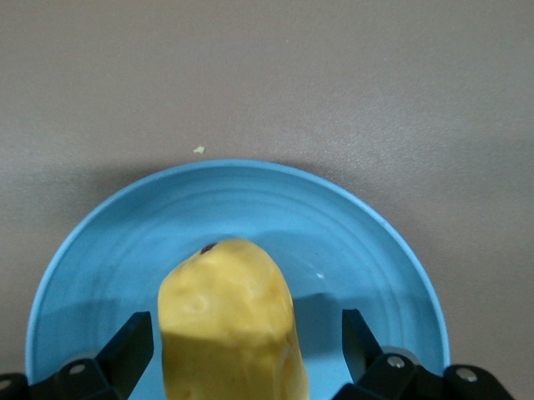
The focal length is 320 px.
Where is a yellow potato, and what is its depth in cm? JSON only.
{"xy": [225, 303], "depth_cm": 12.9}
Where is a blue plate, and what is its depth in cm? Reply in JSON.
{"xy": [342, 258], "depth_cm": 15.9}
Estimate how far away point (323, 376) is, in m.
0.166
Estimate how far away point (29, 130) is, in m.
0.167
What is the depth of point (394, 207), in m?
0.164
